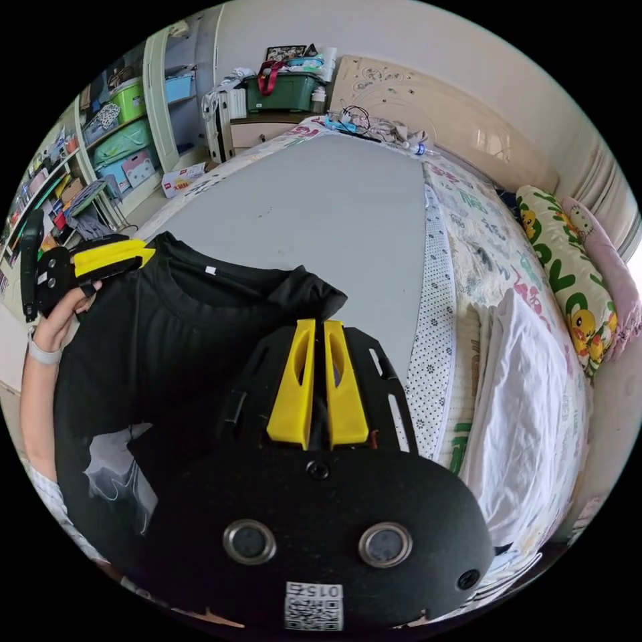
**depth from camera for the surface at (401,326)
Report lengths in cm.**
23.2 cm

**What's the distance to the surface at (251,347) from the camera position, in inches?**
7.5 in

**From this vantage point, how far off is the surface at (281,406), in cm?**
6.8 cm

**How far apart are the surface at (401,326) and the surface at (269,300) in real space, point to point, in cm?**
16.7 cm

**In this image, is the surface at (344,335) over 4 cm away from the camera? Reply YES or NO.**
YES

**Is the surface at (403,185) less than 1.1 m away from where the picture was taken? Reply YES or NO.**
YES

